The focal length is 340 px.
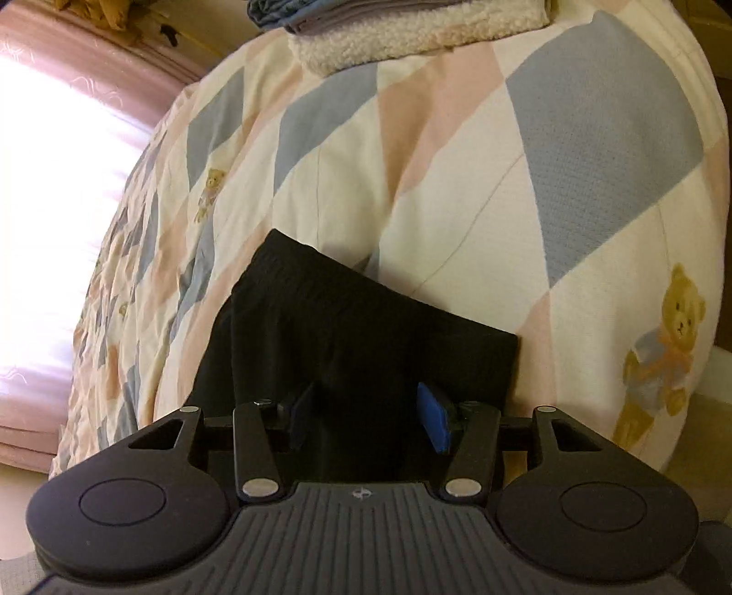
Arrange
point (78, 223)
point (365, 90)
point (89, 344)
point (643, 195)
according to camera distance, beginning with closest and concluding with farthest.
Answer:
point (643, 195) < point (365, 90) < point (89, 344) < point (78, 223)

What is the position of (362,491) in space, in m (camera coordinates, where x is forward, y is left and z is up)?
(0.057, 0.001, -0.033)

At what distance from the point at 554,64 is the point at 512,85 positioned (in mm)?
33

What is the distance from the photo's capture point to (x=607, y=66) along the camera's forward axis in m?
0.121

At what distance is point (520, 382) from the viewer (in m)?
0.130

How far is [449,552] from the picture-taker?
0.041 meters

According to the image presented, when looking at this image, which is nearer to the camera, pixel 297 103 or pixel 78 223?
pixel 297 103

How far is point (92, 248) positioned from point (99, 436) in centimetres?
133.7

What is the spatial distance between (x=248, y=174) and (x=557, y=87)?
0.319 meters

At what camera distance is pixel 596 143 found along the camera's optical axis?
0.394 feet

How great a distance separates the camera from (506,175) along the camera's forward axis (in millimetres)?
153

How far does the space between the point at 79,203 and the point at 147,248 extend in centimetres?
136.3

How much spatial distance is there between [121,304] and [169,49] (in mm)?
1611

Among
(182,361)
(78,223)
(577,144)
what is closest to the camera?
(577,144)

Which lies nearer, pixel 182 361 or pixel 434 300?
pixel 434 300

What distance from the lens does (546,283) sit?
128 millimetres

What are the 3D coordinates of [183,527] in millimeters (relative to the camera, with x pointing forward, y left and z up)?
(43, 30, -35)

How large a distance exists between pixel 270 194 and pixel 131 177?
3.460ft

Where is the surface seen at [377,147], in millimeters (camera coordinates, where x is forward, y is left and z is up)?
(247, -10, 130)

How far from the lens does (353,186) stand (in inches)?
9.86

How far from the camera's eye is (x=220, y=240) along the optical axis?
361 millimetres

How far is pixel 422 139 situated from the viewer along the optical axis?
0.748 feet

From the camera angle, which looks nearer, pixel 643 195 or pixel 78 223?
pixel 643 195
